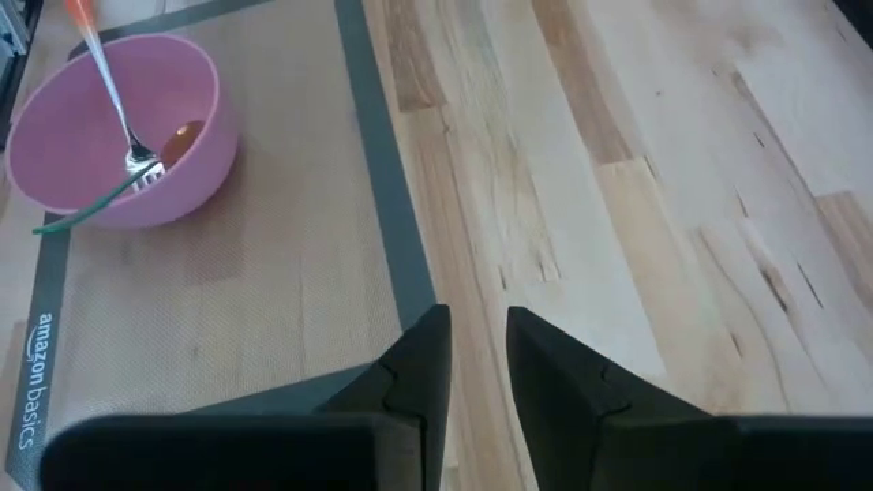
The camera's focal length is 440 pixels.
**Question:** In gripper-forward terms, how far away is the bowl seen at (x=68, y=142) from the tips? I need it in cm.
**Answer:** 23.0

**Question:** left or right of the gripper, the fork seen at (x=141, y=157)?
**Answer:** left

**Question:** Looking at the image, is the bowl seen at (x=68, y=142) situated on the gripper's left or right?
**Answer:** left

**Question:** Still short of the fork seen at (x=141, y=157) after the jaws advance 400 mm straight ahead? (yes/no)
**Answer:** no

